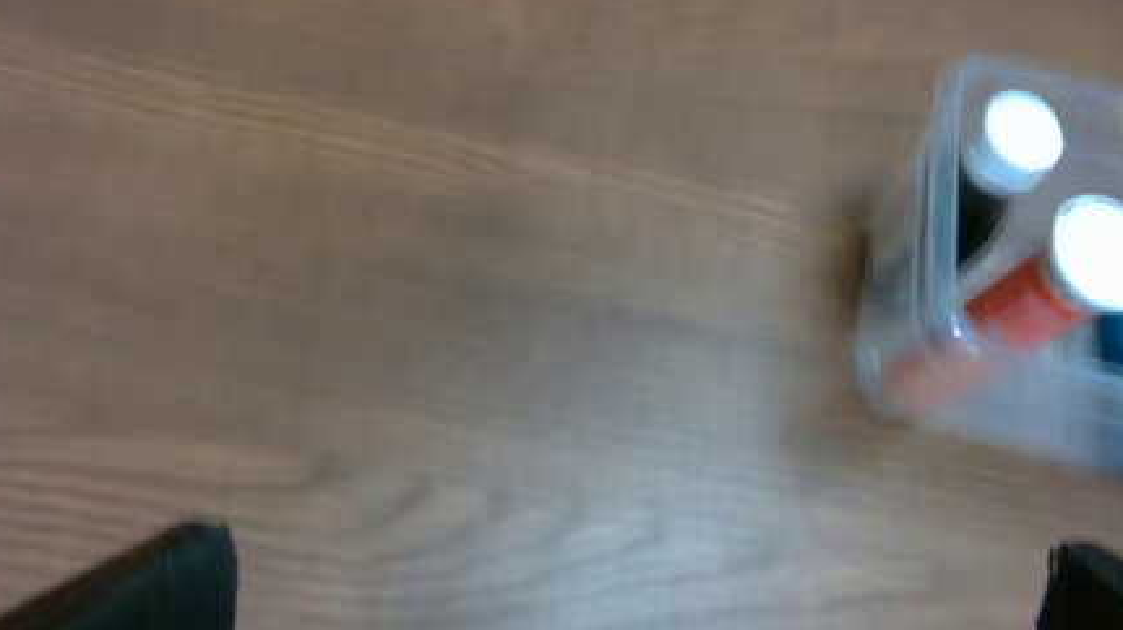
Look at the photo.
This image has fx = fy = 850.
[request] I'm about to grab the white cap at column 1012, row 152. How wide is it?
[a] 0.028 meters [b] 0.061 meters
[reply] a
